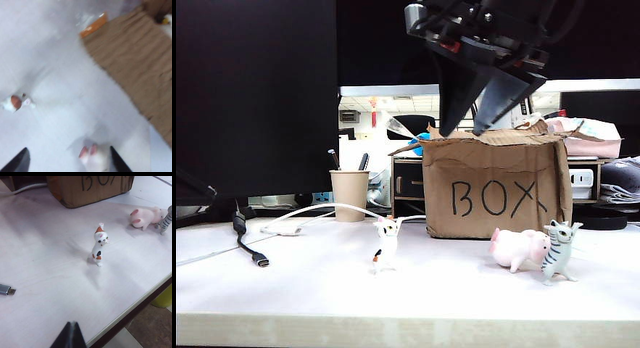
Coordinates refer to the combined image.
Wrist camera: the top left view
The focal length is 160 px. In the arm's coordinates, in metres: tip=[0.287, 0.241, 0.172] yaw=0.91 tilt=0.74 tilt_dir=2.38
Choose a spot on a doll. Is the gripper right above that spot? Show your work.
Doll: at (94, 158)
Going straight down, the gripper lands at: (71, 129)
Gap right in the image: about 0.031 m
Gap up in the image: about -0.034 m
Image right, in the arm's axes = (cos(yaw), sin(yaw)) = (cos(0.91), sin(0.91)) = (0.614, 0.790)
Image up, in the arm's axes = (-sin(yaw), cos(yaw)) = (-0.790, 0.614)
Move = gap right * image right + gap up * image up = 0.031 * (0.614, 0.790) + (-0.034) * (-0.790, 0.614) = (0.046, 0.004) m
Goal = tip + move = (0.287, 0.241) + (0.046, 0.004) = (0.333, 0.245) m
Distance to move = sqrt(0.046^2 + 0.004^2) = 0.046 m
Lined up (within 0.02 m)? 0.046 >= 0.02, so no
